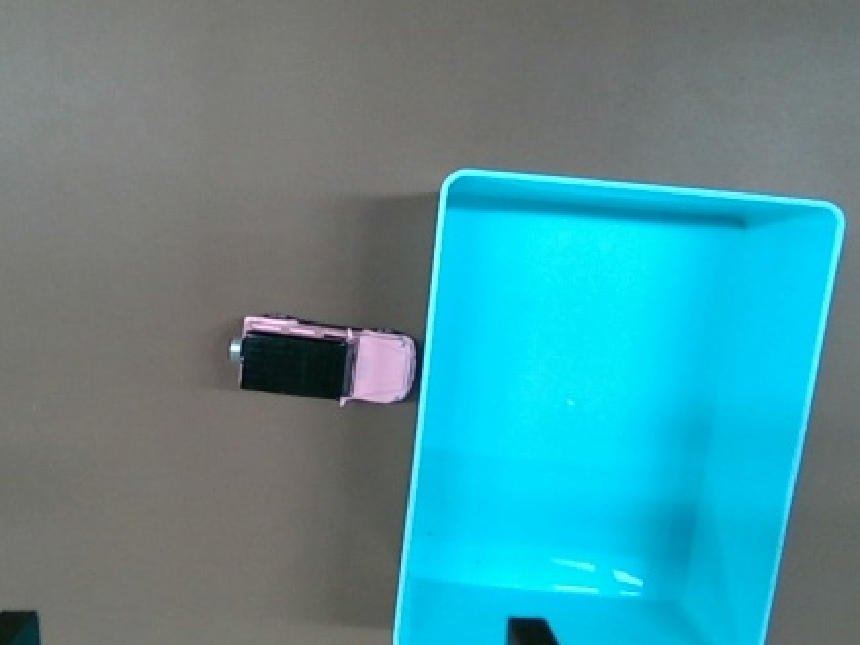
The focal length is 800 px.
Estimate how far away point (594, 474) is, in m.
0.57
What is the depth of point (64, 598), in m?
0.60
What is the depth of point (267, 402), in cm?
57.1
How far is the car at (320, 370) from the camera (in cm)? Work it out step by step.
Actual size ≈ 5.1 cm
Edges: (317, 397), (327, 324)
Size in pixels = sqrt((327 - 317)^2 + (397 - 324)^2) = 74 px
Distance from the camera = focal length * actual size / size in pixels = 800 * 5.1 / 74 = 55.1 cm
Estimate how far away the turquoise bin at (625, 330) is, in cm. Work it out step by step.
Actual size ≈ 24.1 cm
Edges: (417, 409), (800, 450)
Size in pixels = sqrt((800 - 417)^2 + (450 - 409)^2) = 385 px
Distance from the camera = focal length * actual size / size in pixels = 800 * 24.1 / 385 = 50.1 cm
